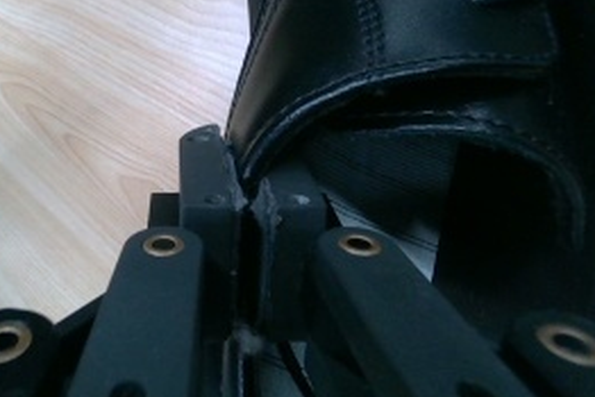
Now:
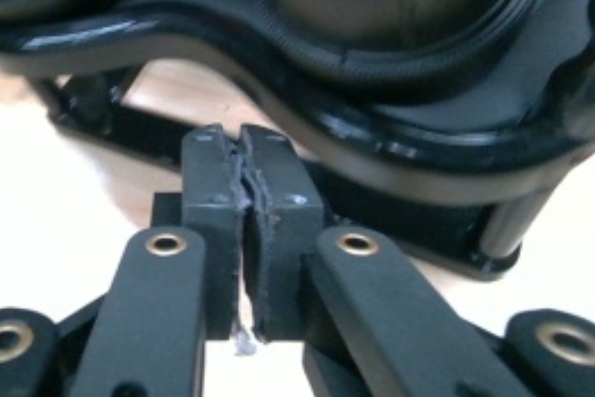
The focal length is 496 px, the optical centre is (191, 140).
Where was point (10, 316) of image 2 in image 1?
on the gripper
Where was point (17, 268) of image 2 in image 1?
out of view
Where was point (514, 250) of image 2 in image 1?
out of view
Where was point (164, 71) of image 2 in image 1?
out of view
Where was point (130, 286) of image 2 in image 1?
on the gripper
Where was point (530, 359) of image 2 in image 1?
on the gripper
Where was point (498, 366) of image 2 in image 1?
on the gripper
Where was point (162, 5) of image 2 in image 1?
out of view
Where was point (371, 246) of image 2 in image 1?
on the gripper
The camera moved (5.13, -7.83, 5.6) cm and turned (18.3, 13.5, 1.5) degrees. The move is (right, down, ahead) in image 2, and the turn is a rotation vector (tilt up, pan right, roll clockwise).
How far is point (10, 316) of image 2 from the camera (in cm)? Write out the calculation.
Match in image 1: it moves with the camera, so can't triangulate
Depth: about 6.0 cm
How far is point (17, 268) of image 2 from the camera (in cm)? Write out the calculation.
Match in image 1: out of view, so can't triangulate
Depth: about 27.8 cm
